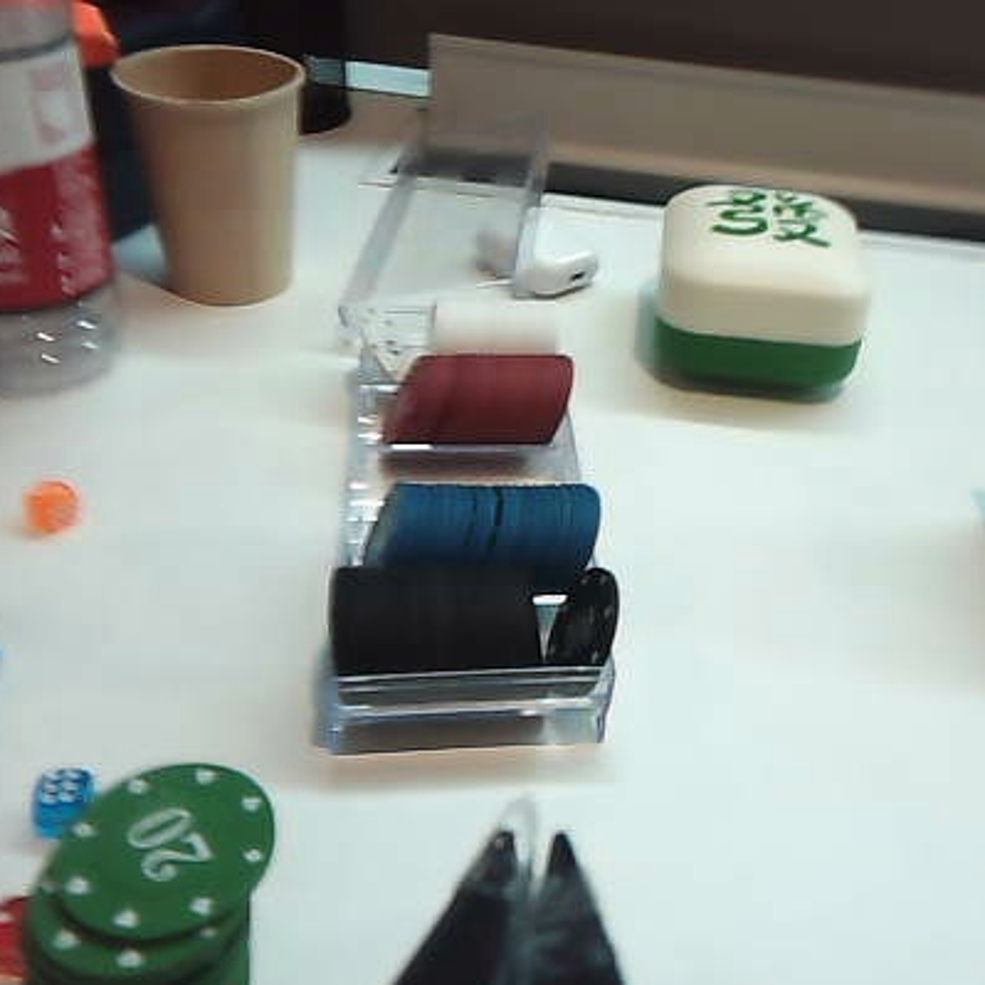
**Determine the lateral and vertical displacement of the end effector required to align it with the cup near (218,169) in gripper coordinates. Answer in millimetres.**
left by 160 millimetres and down by 46 millimetres

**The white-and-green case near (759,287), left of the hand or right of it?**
right

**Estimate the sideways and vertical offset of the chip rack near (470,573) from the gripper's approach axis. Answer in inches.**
left by 1.4 inches and down by 3.9 inches

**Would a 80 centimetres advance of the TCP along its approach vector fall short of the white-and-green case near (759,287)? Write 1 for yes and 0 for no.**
0

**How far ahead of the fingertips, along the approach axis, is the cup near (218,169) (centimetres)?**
~37.5 centimetres

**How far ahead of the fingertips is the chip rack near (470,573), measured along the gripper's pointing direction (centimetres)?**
~17.7 centimetres

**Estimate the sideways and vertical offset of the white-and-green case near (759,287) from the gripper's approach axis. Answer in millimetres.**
right by 54 millimetres and down by 82 millimetres

